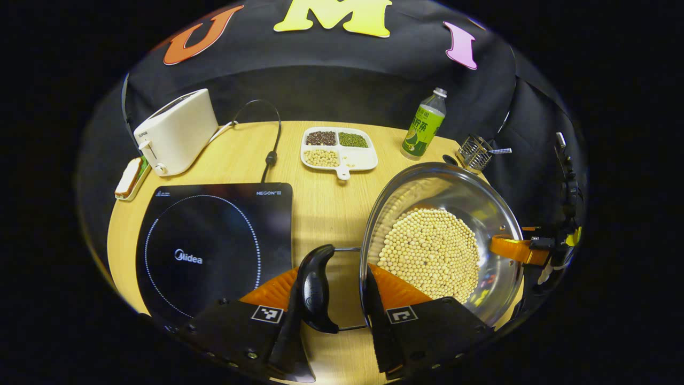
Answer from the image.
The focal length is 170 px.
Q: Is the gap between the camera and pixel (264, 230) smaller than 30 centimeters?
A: yes
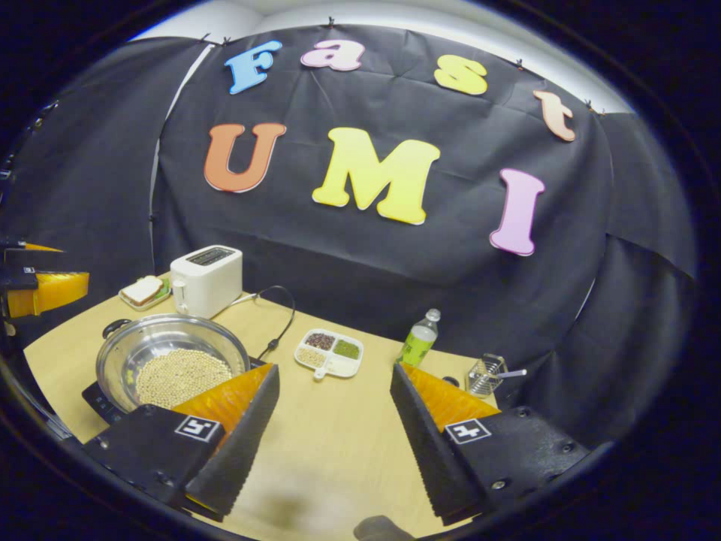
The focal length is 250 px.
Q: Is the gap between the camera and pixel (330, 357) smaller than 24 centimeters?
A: no
